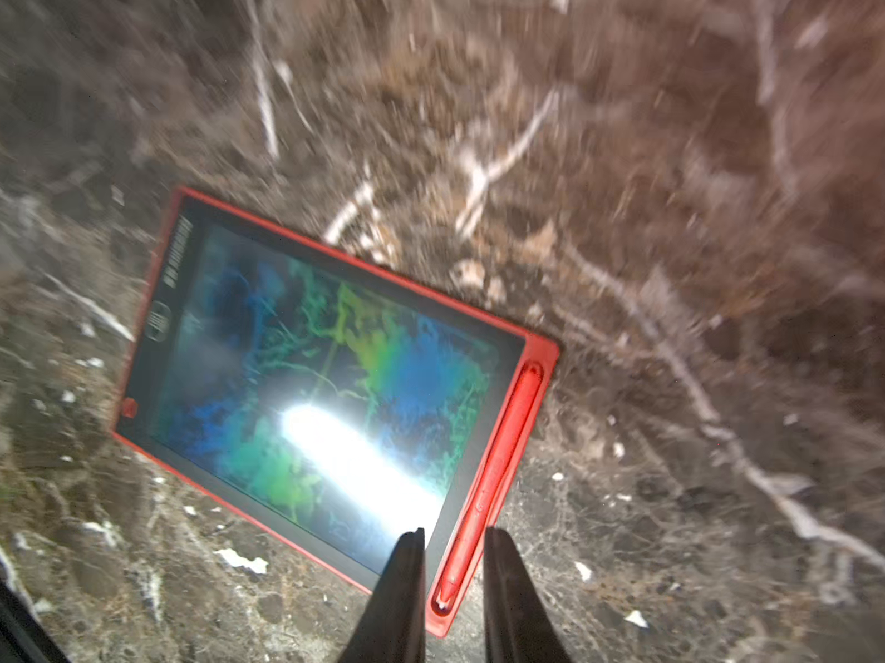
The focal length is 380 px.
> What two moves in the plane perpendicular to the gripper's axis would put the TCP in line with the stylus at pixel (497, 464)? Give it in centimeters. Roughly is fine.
You'd move 2 centimeters to the right and 4 centimeters down.
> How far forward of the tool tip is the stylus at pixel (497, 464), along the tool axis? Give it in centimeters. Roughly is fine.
It's 6 centimeters.
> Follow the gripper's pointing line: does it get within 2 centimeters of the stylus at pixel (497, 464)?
nope
